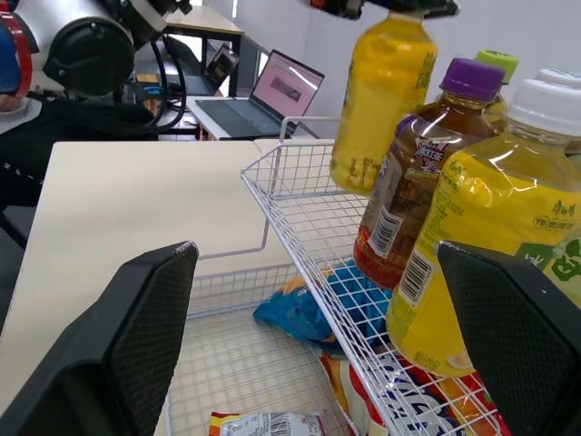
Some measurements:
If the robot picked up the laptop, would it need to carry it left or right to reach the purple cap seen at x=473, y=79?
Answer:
Right
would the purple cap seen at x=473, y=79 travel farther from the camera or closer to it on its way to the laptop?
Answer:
Farther
